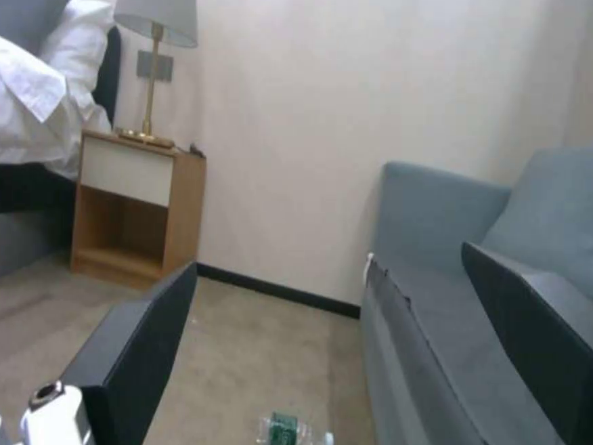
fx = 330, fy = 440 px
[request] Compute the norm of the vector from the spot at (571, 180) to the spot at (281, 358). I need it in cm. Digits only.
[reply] 98.0
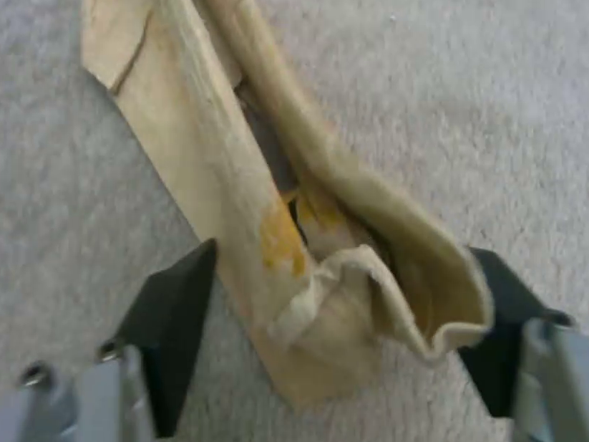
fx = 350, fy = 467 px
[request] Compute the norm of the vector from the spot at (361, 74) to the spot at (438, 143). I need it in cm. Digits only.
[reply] 4.9
